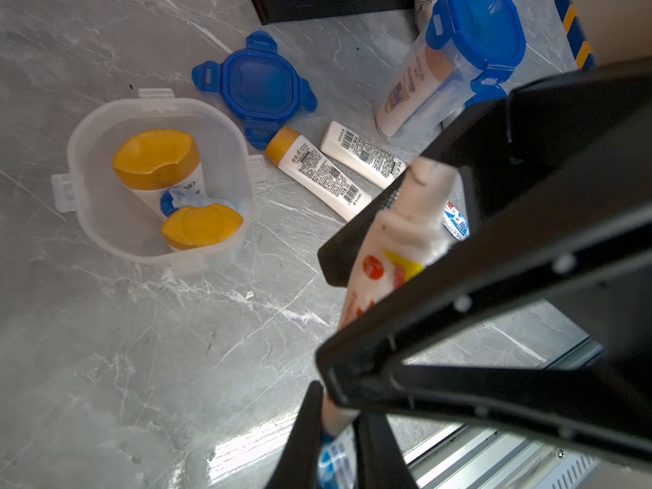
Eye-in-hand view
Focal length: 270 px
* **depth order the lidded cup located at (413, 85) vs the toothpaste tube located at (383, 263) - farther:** lidded cup
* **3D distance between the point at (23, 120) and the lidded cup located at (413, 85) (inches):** 13.5
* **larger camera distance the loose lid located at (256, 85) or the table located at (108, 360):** loose lid
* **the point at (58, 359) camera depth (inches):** 8.7
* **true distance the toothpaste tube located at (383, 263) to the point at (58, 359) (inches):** 10.8
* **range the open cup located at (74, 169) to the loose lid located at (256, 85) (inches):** 8.4
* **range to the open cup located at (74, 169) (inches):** 5.1
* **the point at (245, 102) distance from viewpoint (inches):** 11.3
